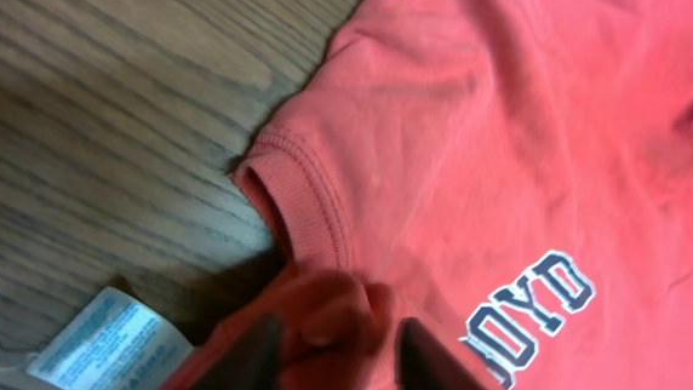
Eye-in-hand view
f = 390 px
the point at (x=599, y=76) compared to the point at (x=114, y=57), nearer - the point at (x=114, y=57)
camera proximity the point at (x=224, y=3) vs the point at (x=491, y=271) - the point at (x=224, y=3)
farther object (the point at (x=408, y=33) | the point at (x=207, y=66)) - the point at (x=408, y=33)
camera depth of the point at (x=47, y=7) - 11.9 cm
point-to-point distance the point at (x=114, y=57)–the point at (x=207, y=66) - 2.9 cm
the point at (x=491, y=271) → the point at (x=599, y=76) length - 12.5 cm
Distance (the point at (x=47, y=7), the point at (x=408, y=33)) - 12.8 cm
